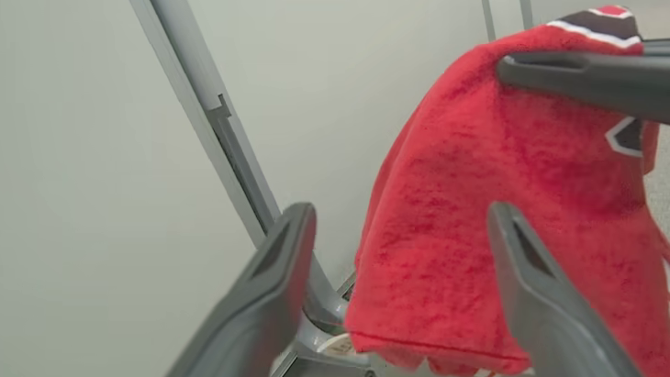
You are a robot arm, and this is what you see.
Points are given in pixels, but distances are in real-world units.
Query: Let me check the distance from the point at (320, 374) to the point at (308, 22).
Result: ~63.9 cm
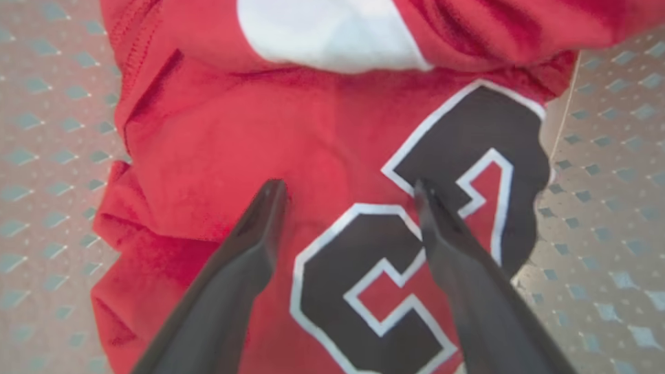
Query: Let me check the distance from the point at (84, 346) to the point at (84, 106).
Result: ~9.9 cm
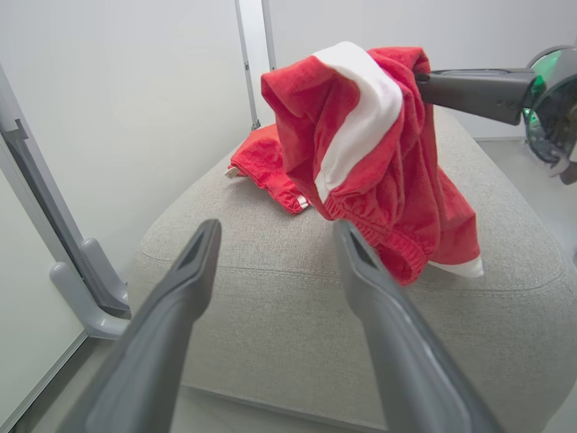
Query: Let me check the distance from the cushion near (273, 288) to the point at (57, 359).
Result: ~54.3 cm
